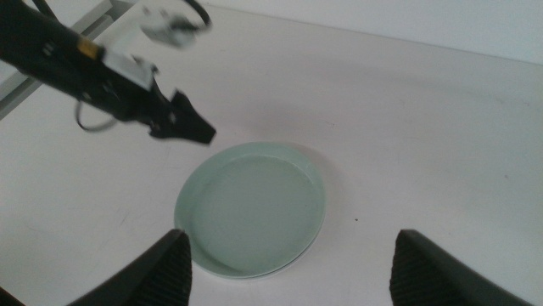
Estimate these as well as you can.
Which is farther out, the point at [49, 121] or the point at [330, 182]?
the point at [49, 121]
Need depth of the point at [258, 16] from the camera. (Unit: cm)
74.2 cm
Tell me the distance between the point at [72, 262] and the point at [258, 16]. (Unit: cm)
53.0 cm
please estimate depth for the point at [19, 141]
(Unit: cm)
63.6 cm
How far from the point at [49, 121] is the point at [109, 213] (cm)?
25.2 cm
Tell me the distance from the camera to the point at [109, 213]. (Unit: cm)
51.4 cm
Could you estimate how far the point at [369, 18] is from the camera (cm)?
64.4 cm
